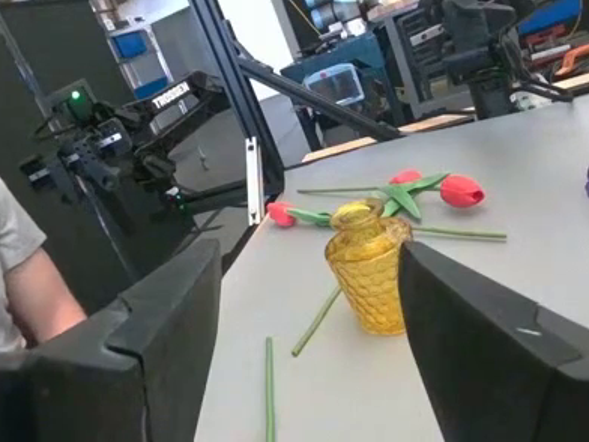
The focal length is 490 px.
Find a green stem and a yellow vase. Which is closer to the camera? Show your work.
Green stem: at (307, 336), depth ≈ 42.4 cm
Yellow vase: at (364, 245), depth ≈ 37.2 cm
Comparison: 37.2 < 42.4
Answer: yellow vase
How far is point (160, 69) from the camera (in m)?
4.178
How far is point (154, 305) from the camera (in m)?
0.072
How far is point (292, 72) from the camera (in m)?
2.731
